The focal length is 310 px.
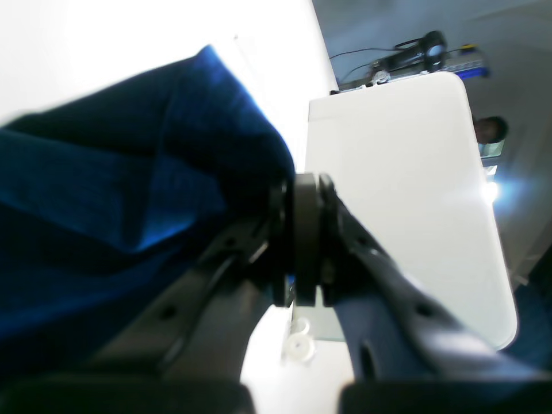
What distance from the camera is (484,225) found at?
2.082ft

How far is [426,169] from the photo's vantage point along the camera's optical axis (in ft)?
2.45

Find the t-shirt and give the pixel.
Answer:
(69, 190)

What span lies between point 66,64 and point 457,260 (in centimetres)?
69.5

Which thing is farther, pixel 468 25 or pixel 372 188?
pixel 468 25

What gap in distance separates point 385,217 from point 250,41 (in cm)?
48.9

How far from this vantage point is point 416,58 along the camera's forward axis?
5.262ft

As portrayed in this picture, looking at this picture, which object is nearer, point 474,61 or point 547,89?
point 474,61

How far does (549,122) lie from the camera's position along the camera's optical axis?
8.458 ft

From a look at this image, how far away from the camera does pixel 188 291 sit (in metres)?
0.07

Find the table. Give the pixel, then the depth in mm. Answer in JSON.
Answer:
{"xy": [402, 172], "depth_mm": 767}

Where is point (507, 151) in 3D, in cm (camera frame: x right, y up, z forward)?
(228.0, 54.7, 289.8)

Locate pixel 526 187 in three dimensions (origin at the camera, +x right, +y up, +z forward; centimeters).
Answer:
(269.6, 20.8, 313.8)

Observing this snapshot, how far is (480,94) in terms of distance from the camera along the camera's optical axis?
2.56 metres

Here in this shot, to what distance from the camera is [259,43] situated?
690mm

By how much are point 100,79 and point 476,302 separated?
2.221 feet

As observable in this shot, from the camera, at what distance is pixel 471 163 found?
716 millimetres

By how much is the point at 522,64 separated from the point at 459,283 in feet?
8.76

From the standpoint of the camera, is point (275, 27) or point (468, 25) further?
point (468, 25)
